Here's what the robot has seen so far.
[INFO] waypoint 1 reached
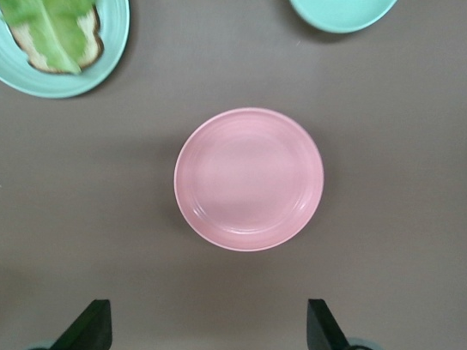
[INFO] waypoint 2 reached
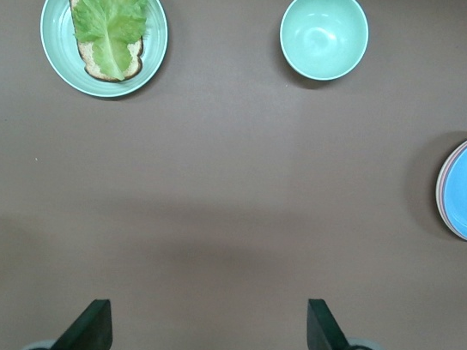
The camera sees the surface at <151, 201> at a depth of fifty-seven centimetres.
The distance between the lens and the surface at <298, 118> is fifty-six centimetres.
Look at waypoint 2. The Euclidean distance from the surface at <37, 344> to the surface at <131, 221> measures twenty-nine centimetres.
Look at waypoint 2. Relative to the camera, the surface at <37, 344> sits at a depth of sixty centimetres.
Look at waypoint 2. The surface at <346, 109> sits fifty-seven centimetres from the camera.
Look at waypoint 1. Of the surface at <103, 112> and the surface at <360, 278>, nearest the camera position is the surface at <103, 112>.
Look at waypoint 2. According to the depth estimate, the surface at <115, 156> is fifty-seven centimetres from the camera.
